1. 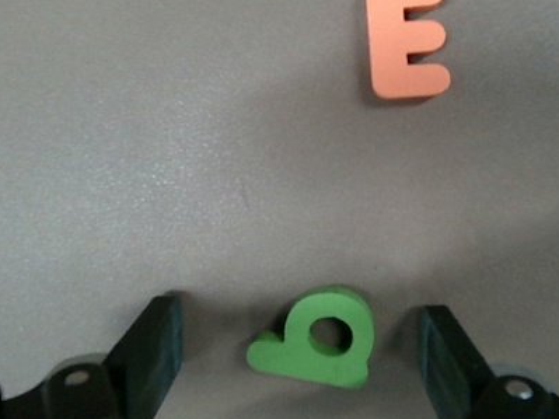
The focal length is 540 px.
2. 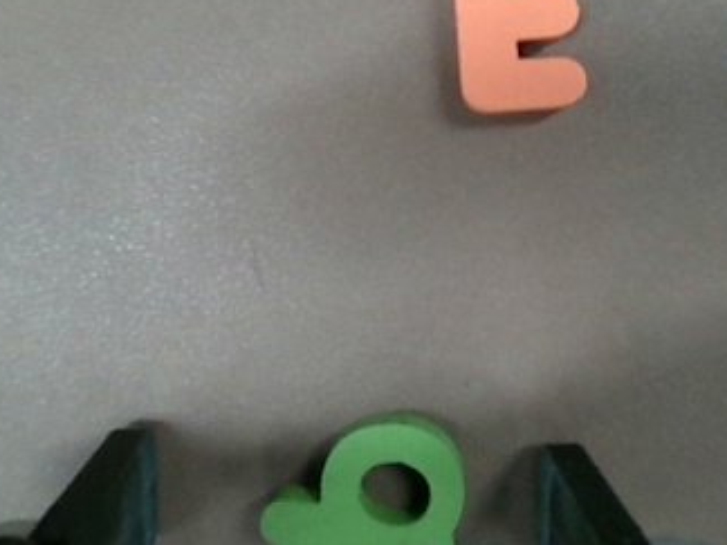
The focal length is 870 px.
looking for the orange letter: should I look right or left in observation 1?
right

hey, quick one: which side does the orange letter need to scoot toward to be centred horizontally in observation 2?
left

